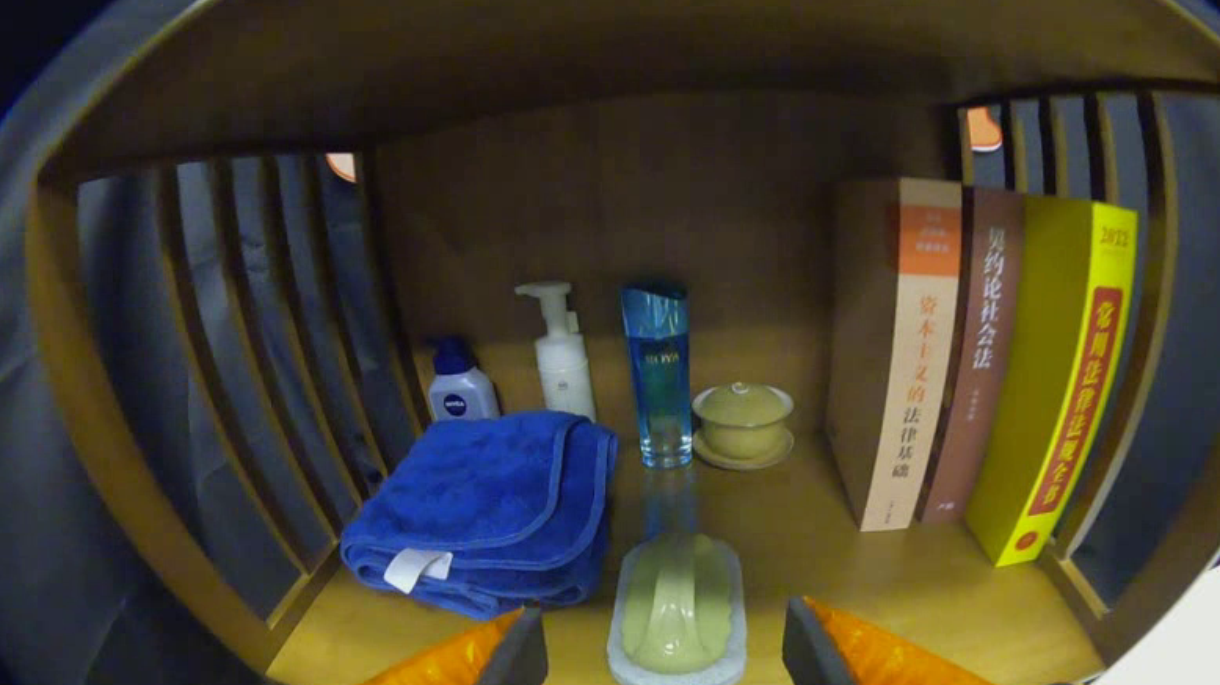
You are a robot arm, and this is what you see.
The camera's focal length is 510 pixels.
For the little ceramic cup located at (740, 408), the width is 6.6 centimeters.
